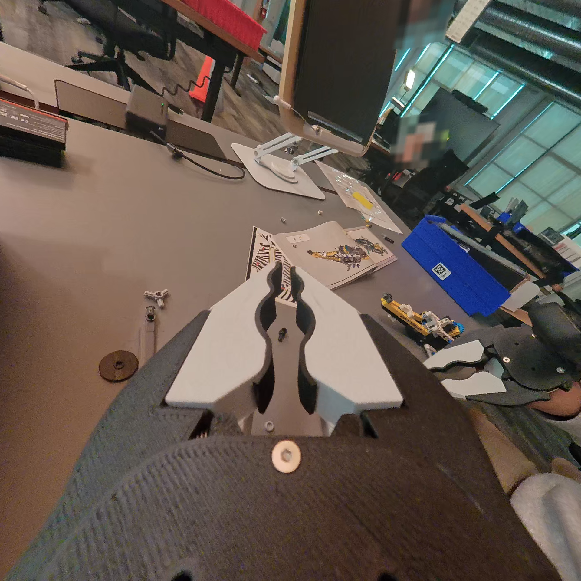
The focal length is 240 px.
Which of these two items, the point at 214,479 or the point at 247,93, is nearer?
the point at 214,479

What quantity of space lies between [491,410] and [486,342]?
2008 mm

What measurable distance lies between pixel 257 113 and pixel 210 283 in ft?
13.98

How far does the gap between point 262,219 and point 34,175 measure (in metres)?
0.28

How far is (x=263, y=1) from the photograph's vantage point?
4.82 meters

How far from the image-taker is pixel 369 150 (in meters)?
2.57

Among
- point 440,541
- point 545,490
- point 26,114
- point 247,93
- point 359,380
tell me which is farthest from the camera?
point 247,93

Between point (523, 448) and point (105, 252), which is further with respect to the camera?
point (523, 448)

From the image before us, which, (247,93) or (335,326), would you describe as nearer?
(335,326)

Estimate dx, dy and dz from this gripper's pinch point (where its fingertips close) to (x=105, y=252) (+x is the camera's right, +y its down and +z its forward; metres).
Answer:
(-0.180, -0.022, 0.085)

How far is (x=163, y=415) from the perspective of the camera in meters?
0.06

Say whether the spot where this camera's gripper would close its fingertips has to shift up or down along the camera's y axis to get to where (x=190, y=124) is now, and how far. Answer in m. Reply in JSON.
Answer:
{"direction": "up", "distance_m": 0.339}

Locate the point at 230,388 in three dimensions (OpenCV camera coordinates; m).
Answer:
(-0.017, 0.027, 0.067)

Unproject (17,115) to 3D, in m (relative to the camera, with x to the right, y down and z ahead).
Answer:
(-0.273, -0.175, 0.244)

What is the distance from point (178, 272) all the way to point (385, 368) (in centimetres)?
24.8

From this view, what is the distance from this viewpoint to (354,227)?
2.031ft

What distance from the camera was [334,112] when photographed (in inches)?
17.48

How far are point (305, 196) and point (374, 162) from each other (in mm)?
2588

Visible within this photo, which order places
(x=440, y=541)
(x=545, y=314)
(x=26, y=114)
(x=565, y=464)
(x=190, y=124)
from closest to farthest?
(x=440, y=541) → (x=545, y=314) → (x=26, y=114) → (x=565, y=464) → (x=190, y=124)

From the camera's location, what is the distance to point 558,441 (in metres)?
1.85

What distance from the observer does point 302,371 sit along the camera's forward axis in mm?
75

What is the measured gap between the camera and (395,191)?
2.58 meters

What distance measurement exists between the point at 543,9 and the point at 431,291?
5.74m

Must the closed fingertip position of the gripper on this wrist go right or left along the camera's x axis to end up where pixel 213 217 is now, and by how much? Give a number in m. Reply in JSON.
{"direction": "left", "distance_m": 0.113}

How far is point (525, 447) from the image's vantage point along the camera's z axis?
1.62m

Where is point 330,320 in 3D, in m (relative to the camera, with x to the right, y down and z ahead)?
(0.015, 0.011, 0.092)

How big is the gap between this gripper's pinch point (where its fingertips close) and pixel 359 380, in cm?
9.4
